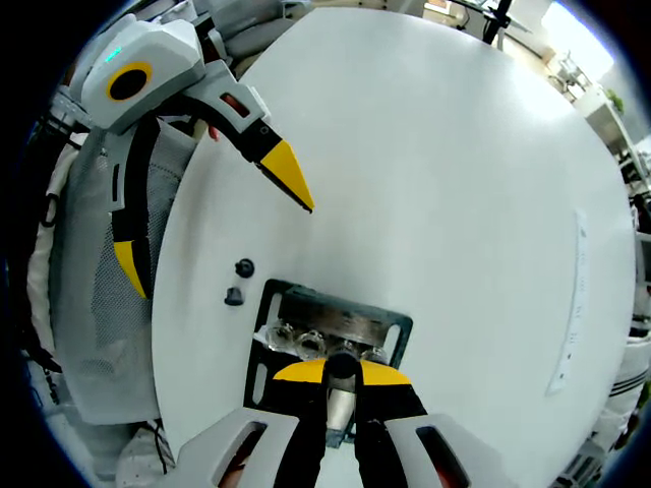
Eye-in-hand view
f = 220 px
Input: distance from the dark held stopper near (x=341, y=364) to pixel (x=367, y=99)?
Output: 0.274 m
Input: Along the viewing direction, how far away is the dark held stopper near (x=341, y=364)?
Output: 0.105 m
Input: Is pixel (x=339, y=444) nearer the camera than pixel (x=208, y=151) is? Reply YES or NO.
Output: YES
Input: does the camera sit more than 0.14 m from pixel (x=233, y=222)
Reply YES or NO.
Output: YES
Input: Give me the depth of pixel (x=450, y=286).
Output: 0.188 m
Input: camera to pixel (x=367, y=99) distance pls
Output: 0.208 m
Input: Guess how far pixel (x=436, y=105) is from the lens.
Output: 0.204 m
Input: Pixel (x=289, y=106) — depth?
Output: 0.212 m
